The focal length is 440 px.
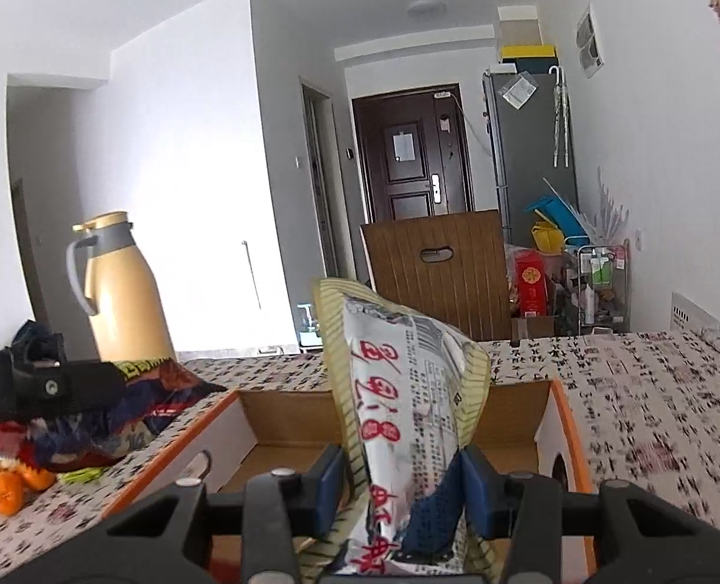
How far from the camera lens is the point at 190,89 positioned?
2.77m

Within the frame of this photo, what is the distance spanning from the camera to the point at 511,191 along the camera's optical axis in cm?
289.0

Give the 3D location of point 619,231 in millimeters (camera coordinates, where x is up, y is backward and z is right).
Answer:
(338, -1885, 1260)

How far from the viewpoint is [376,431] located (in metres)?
0.11

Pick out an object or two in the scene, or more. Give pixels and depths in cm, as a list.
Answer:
- patterned tablecloth [667, 427]: 34.9 cm

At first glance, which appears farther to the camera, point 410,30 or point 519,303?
point 410,30

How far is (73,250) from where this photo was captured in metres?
0.60

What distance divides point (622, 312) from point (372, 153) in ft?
11.69

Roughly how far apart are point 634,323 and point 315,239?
2.48 meters

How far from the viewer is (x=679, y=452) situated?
30.9 centimetres

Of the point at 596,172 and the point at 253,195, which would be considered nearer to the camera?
the point at 596,172

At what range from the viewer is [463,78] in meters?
4.30

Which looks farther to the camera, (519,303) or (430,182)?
(430,182)

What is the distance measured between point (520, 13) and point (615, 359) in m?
3.67

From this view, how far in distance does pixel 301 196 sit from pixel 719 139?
2869mm

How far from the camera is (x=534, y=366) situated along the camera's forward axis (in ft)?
1.82

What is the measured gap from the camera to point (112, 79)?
2895 mm

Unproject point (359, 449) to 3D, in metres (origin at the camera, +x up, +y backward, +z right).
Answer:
(-0.041, -0.110, -0.001)
